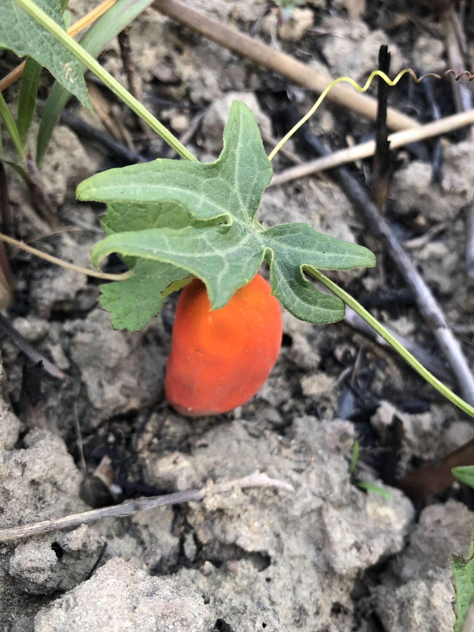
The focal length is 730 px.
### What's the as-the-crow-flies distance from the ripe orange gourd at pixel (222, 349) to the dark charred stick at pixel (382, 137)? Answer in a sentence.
The straight-line distance between the ripe orange gourd at pixel (222, 349) and the dark charred stick at pixel (382, 137) is 0.115 metres.

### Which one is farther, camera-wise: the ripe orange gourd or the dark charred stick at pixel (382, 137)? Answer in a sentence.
Of the ripe orange gourd and the dark charred stick at pixel (382, 137), the more remote from the camera is the dark charred stick.

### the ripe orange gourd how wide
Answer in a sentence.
From the image, the width of the ripe orange gourd is estimated at 0.028 metres.

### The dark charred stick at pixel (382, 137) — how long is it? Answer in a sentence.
The estimated length of the dark charred stick at pixel (382, 137) is 0.059 metres.

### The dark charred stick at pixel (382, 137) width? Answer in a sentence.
A grasp on the dark charred stick at pixel (382, 137) requires a jaw opening of about 0.004 metres.

